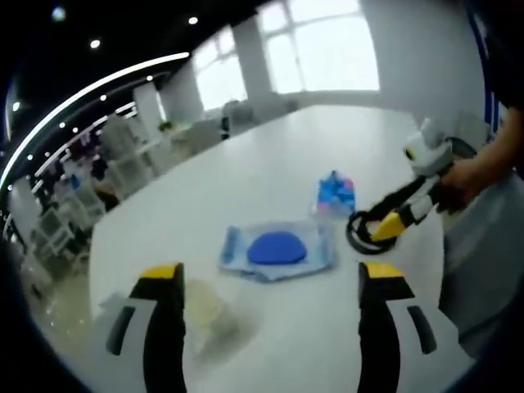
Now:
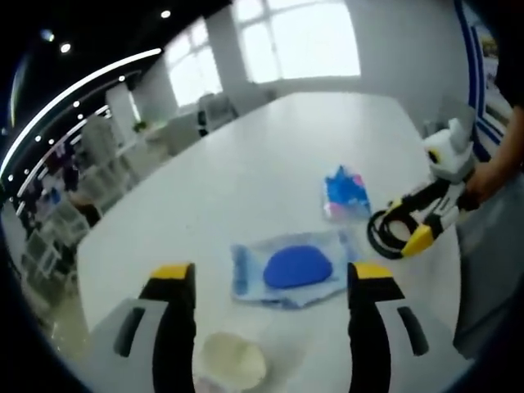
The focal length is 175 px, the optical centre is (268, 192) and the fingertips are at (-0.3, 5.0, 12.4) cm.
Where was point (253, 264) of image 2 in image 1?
[241, 242]
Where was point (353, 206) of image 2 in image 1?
[336, 205]
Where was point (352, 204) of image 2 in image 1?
[335, 202]
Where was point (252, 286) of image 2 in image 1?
[236, 258]
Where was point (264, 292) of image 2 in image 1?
[244, 265]
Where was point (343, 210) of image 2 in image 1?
[327, 208]
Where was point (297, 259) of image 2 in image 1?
[277, 242]
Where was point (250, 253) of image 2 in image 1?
[240, 233]
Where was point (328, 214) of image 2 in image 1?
[314, 209]
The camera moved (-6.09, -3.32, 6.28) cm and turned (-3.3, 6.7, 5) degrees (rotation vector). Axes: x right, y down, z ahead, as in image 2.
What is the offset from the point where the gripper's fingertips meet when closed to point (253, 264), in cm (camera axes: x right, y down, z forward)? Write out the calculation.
In image 1: (241, 242)
Lens distortion: small
Corrected for the turn = (241, 242) rotated by (3.3, -6.7, -5) degrees = (224, 235)
Shift in x = 224 - 253 = -29 px
Pixels from centre = 224 - 268 = -44 px
Depth = (focal length · move right - pixels from centre · move ahead) / shift = (175 · (-6.09) - (-44) · 6.28) / (-29) = (-1065.75 - (-276.32)) / (-29) = -789.43 / (-29) = 27.2 cm
Right of the camera ≈ -2.6 cm
Down from the camera ≈ 11.9 cm
Offset = (right, down, depth) - fingertips = (-2.6, 11.9, 27.2) - (-0.3, 5.0, 12.4) = (-2.3, 6.9, 14.8) cm
Between the fingers? no
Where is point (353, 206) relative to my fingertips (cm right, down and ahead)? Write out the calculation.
In image 1: (336, 205)
Lens distortion: too large to triangulate
Depth by eye ≈ 30.4 cm
Right of the camera ≈ 16.1 cm
Down from the camera ≈ 2.8 cm
Offset = (right, down, depth) - fingertips = (16.1, 2.8, 30.4) - (-0.3, 5.0, 12.4) = (16.4, -2.2, 18.0) cm
Between the fingers? no
